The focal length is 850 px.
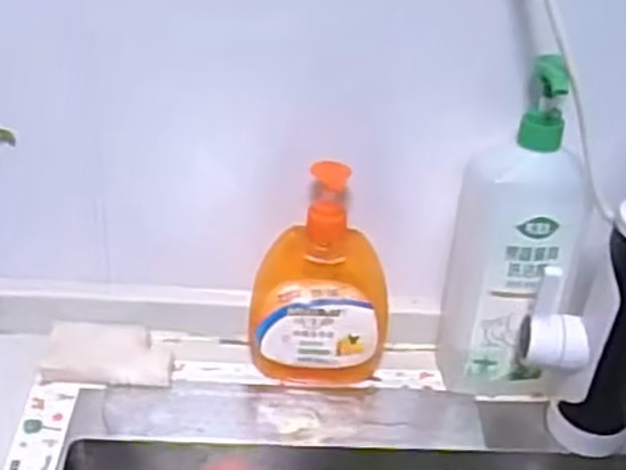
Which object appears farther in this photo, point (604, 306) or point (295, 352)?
point (295, 352)

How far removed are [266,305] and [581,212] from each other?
9.71 inches

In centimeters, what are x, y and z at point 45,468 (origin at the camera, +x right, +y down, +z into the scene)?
(-18.9, 16.5, 60.5)

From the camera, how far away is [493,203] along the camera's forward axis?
0.611 m

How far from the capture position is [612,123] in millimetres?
801

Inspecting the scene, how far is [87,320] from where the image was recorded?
72.8 centimetres

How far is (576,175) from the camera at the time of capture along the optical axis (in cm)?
60.3

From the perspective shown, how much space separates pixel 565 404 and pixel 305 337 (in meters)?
0.205

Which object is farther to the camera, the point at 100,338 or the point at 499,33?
the point at 100,338

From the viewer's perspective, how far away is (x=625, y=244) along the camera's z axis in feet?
1.827

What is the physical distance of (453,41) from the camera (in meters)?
0.601

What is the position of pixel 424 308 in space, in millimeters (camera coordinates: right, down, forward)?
(94, 61, 715)

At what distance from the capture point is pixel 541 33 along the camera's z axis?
0.577 metres

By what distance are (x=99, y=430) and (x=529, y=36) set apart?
1.378ft

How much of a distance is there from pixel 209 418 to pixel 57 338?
0.149 m

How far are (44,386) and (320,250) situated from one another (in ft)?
0.795

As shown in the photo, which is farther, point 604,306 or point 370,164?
point 370,164

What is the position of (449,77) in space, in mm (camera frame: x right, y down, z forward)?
(98, -112, 611)

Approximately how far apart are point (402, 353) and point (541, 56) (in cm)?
29.4

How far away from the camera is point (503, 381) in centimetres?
68.3

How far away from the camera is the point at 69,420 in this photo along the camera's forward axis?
0.646 meters
